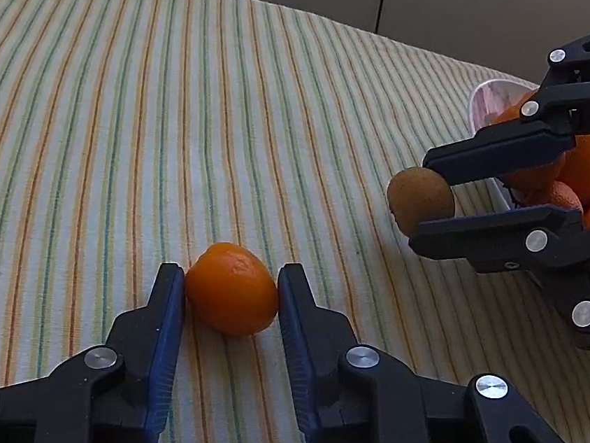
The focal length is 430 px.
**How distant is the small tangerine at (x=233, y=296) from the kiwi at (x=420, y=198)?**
roughly 0.075 m

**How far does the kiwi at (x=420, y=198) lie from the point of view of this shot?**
roughly 0.139 m

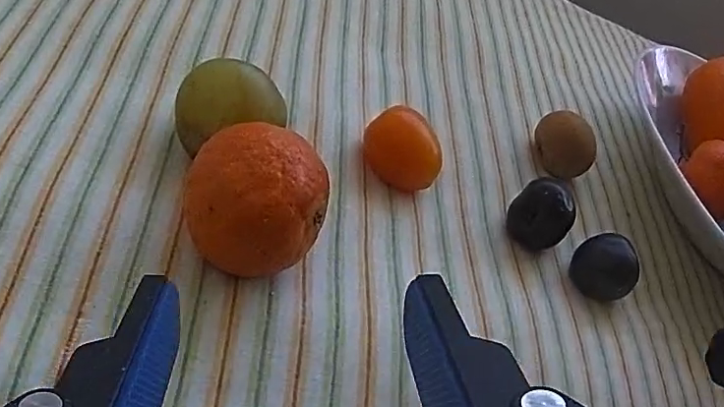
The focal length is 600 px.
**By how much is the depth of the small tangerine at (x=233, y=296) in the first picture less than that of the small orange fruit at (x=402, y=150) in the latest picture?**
0.079 m

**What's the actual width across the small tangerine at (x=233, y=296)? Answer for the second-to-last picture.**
roughly 0.028 m

